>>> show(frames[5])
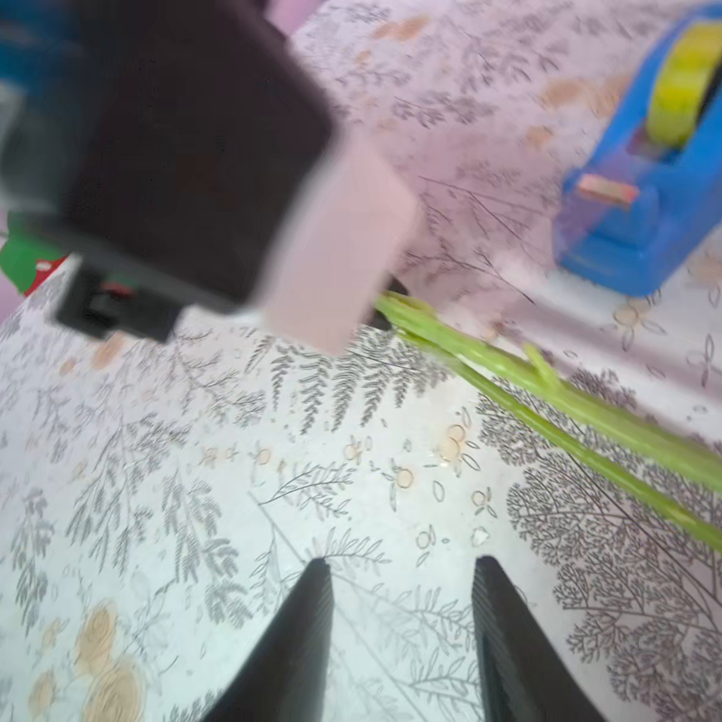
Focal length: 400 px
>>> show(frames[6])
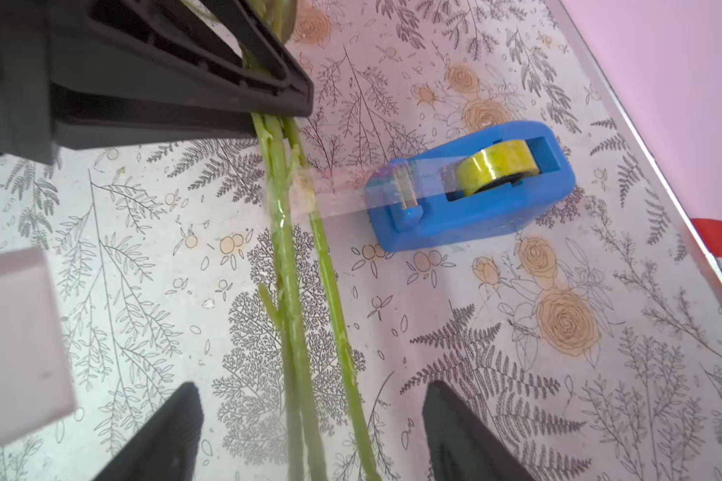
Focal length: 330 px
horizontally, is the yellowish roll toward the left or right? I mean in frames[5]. right
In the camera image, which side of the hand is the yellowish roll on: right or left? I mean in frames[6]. right
